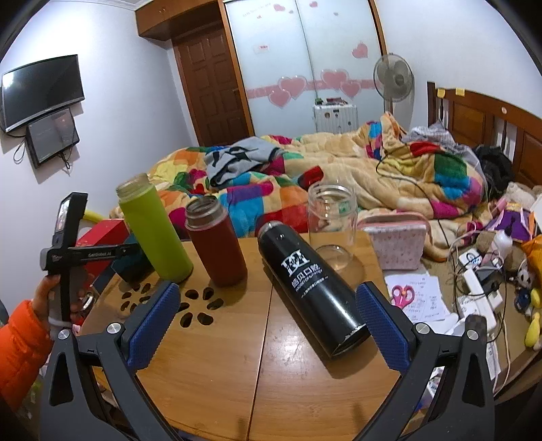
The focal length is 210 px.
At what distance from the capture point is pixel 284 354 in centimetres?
20.3

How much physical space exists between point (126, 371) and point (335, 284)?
0.640ft

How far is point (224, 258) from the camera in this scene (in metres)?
0.276

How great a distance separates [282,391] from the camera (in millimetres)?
166

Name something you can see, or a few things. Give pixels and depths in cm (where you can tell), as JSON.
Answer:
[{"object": "dark red flask", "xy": [216, 244], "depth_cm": 26.1}, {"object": "round wooden table", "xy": [210, 356], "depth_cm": 21.0}, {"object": "black flask", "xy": [311, 285], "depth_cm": 20.6}, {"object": "clear glass jar", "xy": [333, 221]}, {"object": "bed", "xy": [338, 170], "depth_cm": 58.7}, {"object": "green bottle", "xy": [154, 231], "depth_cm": 27.3}]

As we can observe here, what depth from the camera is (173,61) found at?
199.5 cm

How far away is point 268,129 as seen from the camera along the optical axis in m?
2.048

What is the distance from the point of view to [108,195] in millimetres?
1300

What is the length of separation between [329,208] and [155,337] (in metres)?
0.226

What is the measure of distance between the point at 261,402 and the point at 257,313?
119 millimetres

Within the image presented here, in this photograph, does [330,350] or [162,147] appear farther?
[162,147]

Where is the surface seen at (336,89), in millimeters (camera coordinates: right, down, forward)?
(701, -1356, 1682)

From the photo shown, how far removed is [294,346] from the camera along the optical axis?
0.687 ft

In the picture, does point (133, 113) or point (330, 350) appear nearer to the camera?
point (330, 350)

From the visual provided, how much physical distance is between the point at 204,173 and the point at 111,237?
599mm

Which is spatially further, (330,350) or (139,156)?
(139,156)

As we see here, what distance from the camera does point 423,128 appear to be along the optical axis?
22.24 inches

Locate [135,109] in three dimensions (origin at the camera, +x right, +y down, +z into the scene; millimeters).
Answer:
(-1298, -1151, 1547)
